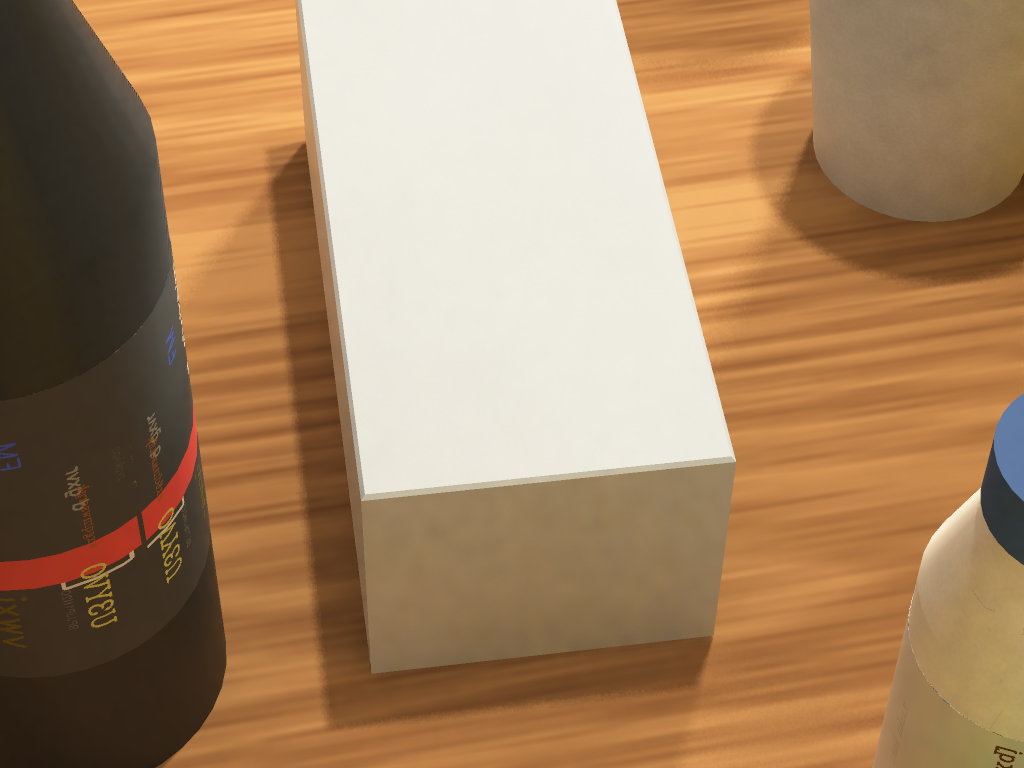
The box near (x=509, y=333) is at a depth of 457 mm.
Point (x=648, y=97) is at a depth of 585 mm.
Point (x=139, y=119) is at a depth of 369 mm.
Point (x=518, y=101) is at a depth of 500 mm.
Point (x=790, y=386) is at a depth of 525 mm.
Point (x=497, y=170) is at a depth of 487 mm.
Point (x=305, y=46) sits 511 mm from the camera.
